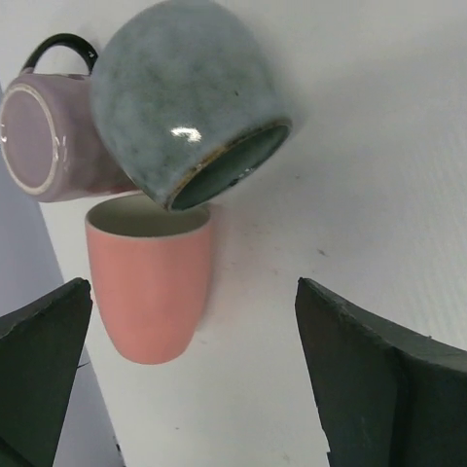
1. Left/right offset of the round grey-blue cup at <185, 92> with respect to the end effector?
0.005m left
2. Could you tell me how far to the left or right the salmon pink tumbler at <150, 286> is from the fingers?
0.027m left
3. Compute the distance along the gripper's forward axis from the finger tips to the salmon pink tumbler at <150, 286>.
0.040m
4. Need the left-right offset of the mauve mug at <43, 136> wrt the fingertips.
0.094m left
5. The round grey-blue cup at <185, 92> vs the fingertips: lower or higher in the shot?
higher
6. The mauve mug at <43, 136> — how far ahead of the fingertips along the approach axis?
0.113m
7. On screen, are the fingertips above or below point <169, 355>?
above
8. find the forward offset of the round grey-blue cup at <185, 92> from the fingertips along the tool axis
0.066m
